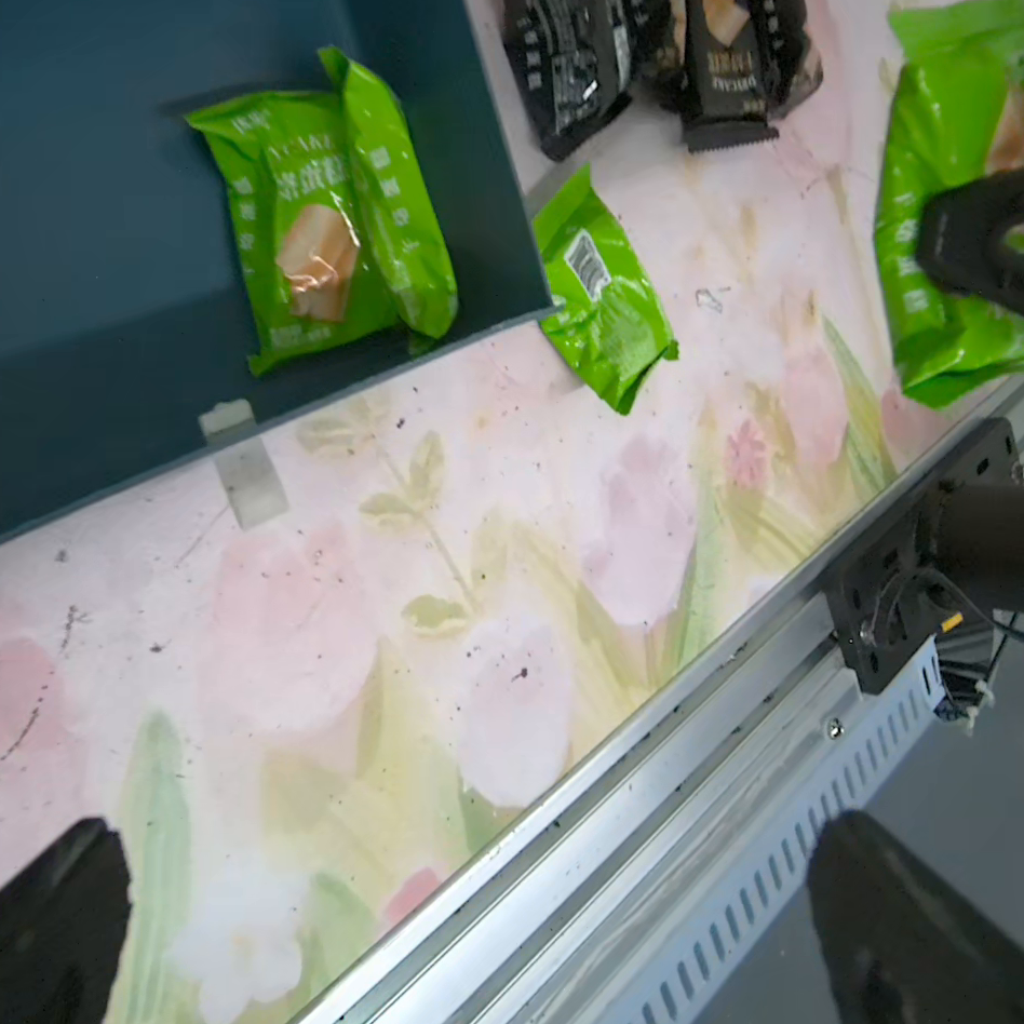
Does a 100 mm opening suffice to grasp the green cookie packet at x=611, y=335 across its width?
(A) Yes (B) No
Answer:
(A) Yes
